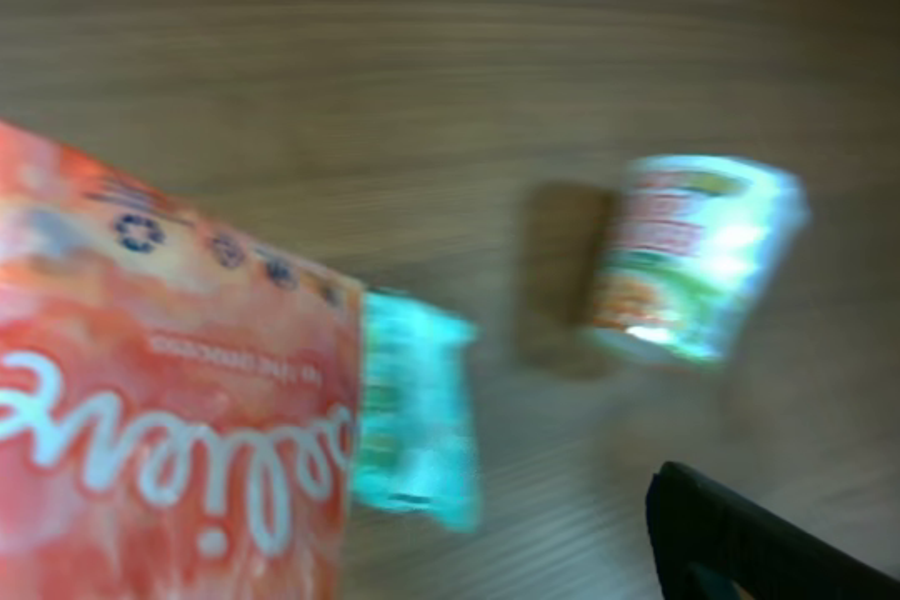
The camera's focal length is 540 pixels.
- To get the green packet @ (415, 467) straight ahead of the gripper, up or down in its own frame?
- down
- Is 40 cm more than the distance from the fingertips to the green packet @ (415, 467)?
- yes
